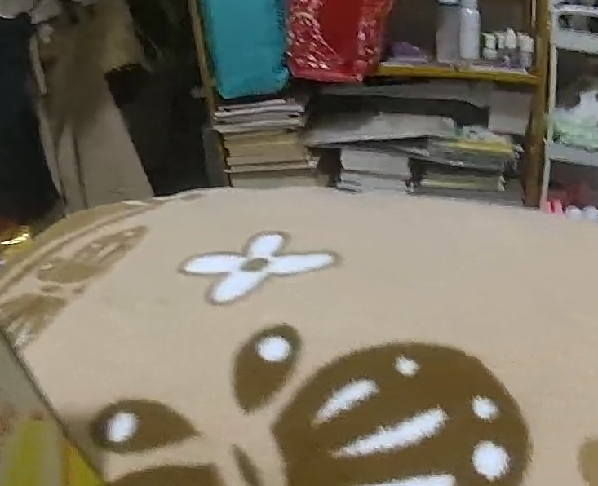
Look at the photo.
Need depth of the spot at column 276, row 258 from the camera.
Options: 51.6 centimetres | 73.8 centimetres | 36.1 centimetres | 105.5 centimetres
36.1 centimetres

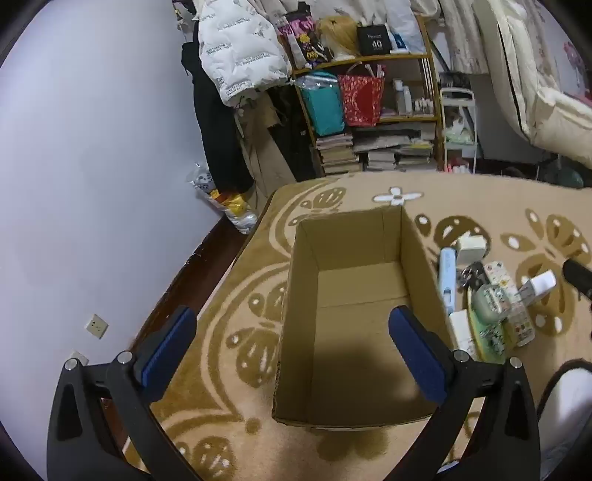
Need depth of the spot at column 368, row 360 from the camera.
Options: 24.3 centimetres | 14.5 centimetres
24.3 centimetres

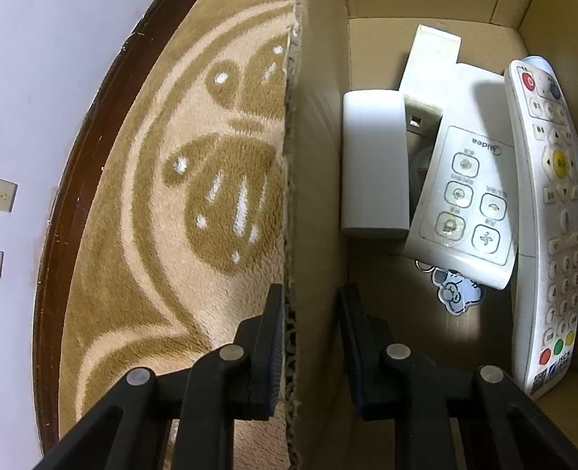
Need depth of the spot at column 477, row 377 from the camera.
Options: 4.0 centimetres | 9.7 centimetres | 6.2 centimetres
6.2 centimetres

